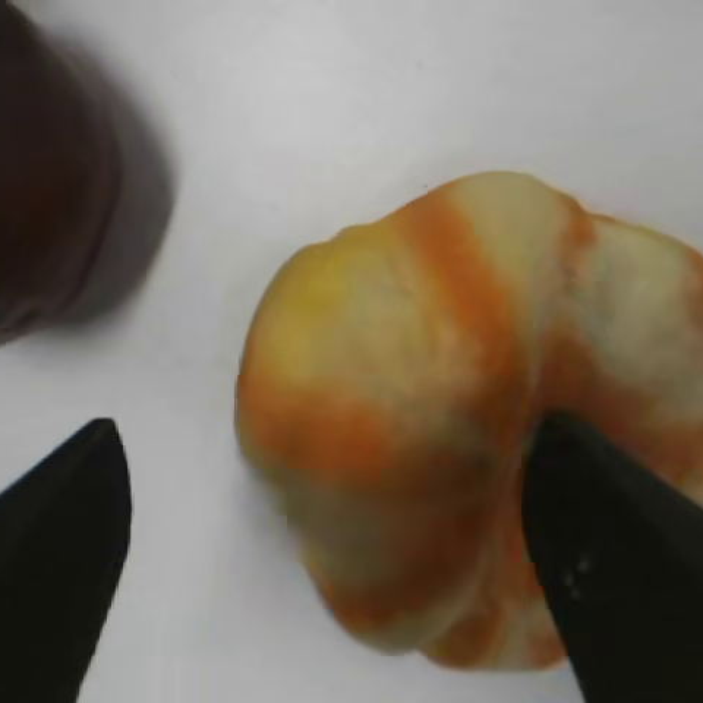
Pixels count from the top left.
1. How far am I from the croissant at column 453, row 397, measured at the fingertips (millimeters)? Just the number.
32
